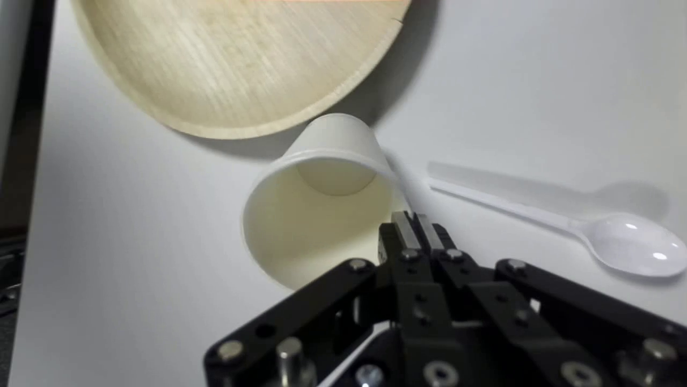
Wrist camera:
the spot at (211,368) distance from lens: 7.9 cm
farther from lens, the spot at (286,266) or the spot at (658,146): the spot at (658,146)
the spot at (110,20) depth value: 26.9 cm
the spot at (594,145) z-depth: 25.1 cm
the spot at (188,209) depth (from camera): 28.1 cm
the spot at (192,88) observed depth: 27.0 cm
